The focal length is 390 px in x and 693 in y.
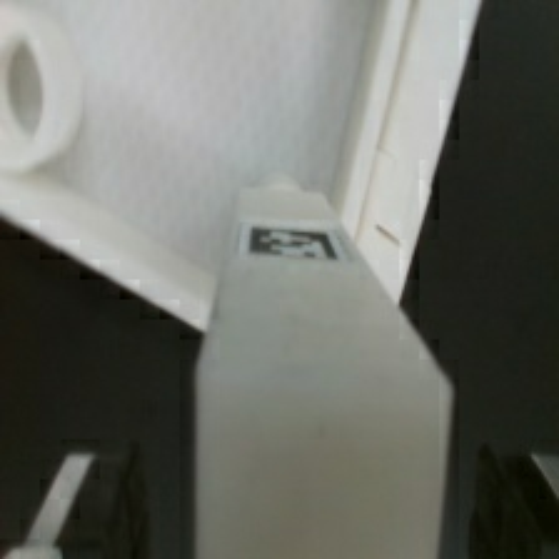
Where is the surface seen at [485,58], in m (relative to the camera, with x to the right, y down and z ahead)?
(0.088, -0.053, 0.172)

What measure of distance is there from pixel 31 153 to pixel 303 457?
0.454 feet

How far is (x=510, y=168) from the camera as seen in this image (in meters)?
0.18

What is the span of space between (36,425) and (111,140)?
8.3cm

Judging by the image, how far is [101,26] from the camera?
160mm

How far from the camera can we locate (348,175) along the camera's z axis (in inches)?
5.99

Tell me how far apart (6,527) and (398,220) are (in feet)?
0.64

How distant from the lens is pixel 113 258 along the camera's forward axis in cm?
14.6

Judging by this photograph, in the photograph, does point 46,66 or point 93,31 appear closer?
point 46,66

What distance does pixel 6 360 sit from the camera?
0.18 m

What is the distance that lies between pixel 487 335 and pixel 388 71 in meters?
0.10

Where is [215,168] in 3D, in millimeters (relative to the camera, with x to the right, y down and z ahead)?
(-29, -26, 170)

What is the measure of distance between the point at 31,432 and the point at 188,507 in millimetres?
74

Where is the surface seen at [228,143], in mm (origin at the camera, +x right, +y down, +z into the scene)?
(-24, -32, 169)

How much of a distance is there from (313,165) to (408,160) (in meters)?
0.04

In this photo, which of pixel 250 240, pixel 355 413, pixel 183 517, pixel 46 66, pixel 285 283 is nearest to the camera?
pixel 355 413

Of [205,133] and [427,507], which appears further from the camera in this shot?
[205,133]

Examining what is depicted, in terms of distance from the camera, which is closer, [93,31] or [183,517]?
[93,31]

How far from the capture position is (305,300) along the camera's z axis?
0.07 metres

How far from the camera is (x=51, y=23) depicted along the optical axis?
153mm

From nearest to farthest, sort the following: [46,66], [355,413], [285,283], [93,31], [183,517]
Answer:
[355,413]
[285,283]
[46,66]
[93,31]
[183,517]

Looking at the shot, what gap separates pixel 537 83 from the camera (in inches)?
6.91

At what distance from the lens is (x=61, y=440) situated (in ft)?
0.60
